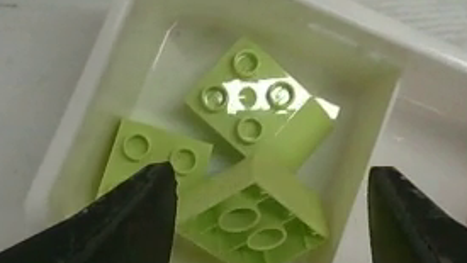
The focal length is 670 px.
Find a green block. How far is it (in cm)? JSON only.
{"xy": [258, 107], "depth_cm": 22.5}
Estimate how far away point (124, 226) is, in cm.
10.6
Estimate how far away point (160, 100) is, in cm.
24.0
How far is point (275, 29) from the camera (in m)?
0.218
